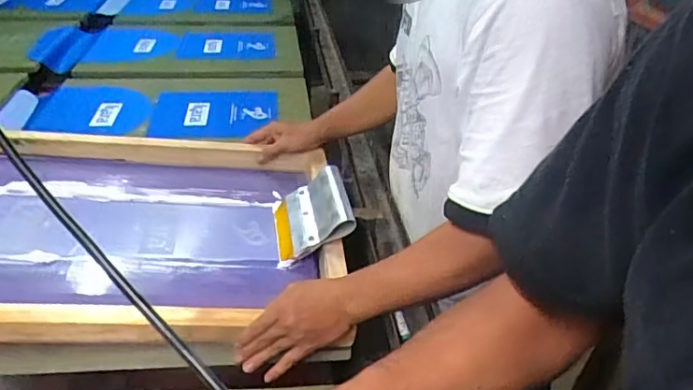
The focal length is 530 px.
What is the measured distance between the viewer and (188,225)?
829 mm

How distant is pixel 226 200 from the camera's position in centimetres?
90.3

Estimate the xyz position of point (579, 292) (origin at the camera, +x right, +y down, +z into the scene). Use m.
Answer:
(0.159, 0.067, 0.377)

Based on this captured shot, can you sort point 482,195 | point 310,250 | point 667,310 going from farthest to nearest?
point 310,250 > point 482,195 > point 667,310

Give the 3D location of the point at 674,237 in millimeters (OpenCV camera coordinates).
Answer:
(150, 19, 256)

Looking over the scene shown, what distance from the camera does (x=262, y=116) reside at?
49.69 inches

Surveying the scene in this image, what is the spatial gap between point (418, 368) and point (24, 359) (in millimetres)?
517

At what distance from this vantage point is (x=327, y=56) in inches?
64.11

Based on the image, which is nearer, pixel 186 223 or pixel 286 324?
pixel 286 324

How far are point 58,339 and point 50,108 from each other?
0.878 m

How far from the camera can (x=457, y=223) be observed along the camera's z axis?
0.602m

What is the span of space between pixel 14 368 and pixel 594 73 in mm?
743

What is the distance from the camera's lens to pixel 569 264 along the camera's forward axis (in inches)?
14.69

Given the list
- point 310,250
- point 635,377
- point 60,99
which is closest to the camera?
point 635,377

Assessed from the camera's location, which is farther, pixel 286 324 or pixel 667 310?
pixel 286 324

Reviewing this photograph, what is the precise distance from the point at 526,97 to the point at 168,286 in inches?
20.21

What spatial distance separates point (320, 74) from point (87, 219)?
1.243m

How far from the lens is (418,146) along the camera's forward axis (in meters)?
0.722

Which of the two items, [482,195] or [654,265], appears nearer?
[654,265]

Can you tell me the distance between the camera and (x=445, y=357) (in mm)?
400

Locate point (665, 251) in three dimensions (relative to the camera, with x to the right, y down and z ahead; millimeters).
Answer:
(149, 26, 262)

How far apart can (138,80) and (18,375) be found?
0.861m

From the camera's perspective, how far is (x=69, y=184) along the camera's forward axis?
2.749 feet
